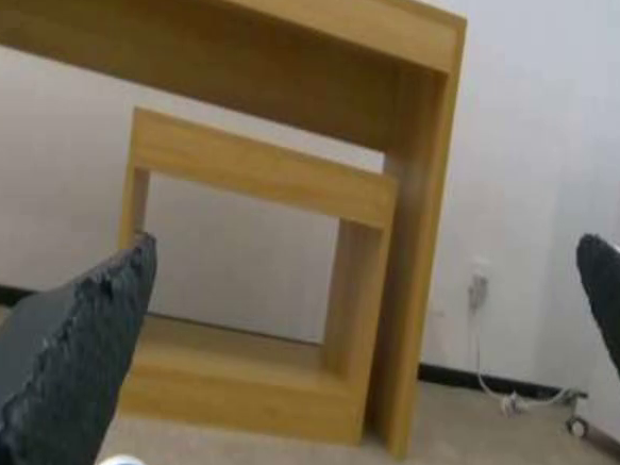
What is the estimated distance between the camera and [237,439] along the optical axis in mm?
1111

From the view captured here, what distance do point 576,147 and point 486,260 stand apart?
1.716 ft

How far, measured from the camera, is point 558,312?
2046 millimetres

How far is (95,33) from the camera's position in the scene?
1.343 metres

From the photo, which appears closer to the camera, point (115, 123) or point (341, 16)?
point (341, 16)

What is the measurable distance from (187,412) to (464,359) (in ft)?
3.949

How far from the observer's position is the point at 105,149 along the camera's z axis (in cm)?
170.3

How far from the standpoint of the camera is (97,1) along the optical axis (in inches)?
51.04

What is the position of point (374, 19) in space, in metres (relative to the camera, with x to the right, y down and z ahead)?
(0.147, -0.361, 1.174)

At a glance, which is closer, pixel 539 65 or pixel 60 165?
pixel 60 165

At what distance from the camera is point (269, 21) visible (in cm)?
130.4

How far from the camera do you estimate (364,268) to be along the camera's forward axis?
1.295 m

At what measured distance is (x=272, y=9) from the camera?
1.130 meters

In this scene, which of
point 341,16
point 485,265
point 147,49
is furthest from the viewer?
point 485,265

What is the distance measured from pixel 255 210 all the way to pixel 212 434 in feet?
2.600

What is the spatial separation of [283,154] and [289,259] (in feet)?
2.251

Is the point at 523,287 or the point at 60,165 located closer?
the point at 60,165

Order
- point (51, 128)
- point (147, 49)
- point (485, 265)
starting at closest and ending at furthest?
1. point (147, 49)
2. point (51, 128)
3. point (485, 265)

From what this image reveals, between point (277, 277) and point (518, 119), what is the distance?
1.044 m

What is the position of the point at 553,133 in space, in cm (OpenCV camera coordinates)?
(96.9, -29.4, 201.8)

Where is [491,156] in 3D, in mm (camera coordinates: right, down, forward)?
(701, -217, 1966)

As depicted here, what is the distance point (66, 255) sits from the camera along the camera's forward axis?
66.15 inches

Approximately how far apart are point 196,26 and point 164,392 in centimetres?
68.8
